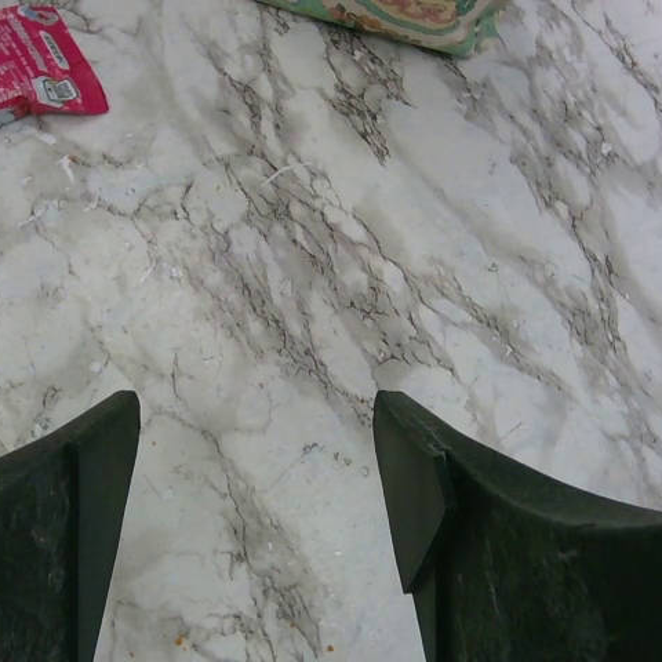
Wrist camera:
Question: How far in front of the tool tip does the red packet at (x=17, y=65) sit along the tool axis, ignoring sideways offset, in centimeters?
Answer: about 25.8 cm

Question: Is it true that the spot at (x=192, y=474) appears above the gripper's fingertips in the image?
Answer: no

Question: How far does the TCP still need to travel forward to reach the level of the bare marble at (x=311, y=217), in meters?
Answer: about 0.205 m

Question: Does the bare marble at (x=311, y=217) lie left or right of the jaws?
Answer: right

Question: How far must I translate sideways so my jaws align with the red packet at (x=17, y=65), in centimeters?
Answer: 15.1 cm to the left

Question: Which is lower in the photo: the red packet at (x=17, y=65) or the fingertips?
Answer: the fingertips

